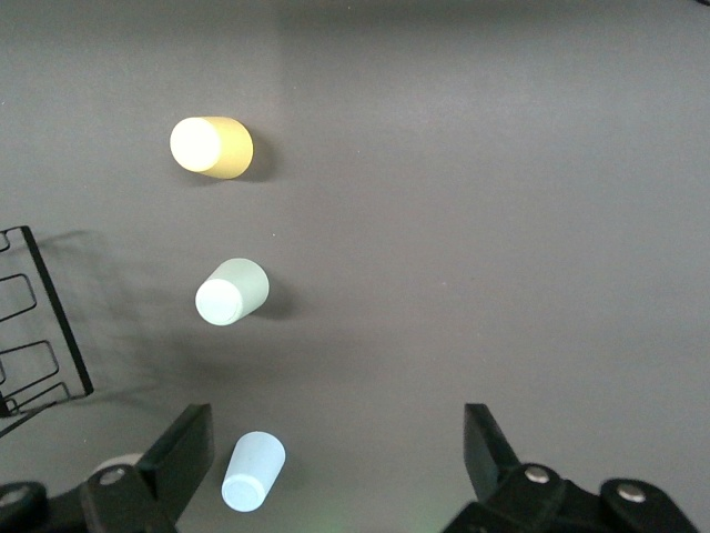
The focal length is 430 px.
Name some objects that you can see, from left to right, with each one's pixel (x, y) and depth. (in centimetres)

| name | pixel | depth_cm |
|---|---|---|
| black wire rack | [42, 365] | 61.7 |
| yellow cup | [215, 147] | 46.1 |

